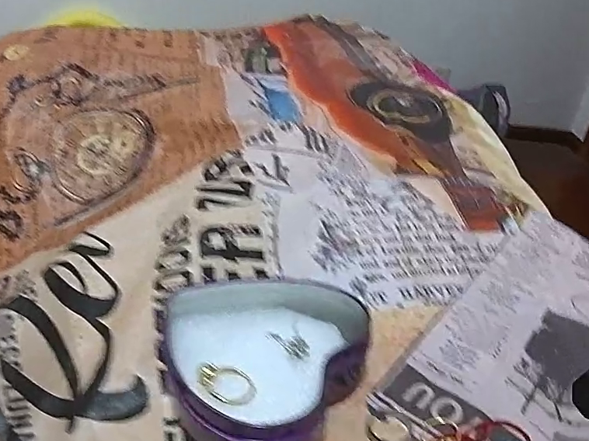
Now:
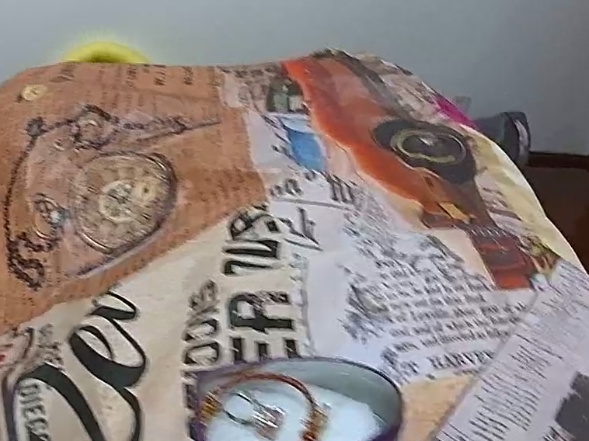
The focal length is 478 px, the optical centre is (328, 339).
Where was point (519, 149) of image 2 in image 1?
[498, 120]
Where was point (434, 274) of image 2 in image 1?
[405, 214]
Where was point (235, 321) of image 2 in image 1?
[206, 251]
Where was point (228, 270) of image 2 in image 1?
[201, 206]
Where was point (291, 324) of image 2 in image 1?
[261, 255]
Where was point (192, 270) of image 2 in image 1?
[166, 210]
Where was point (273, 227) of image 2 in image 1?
[247, 171]
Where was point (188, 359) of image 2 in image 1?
[159, 286]
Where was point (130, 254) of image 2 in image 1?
[106, 203]
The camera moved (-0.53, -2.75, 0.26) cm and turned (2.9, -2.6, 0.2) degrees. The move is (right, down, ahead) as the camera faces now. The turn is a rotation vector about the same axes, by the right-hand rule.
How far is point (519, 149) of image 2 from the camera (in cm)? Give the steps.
Same point in image 1: (498, 120)
Lens distortion: too large to triangulate
Depth ≈ 143.1 cm
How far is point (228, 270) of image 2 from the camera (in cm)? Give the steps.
Same point in image 1: (201, 206)
Lens distortion: too large to triangulate
Depth ≈ 31.5 cm
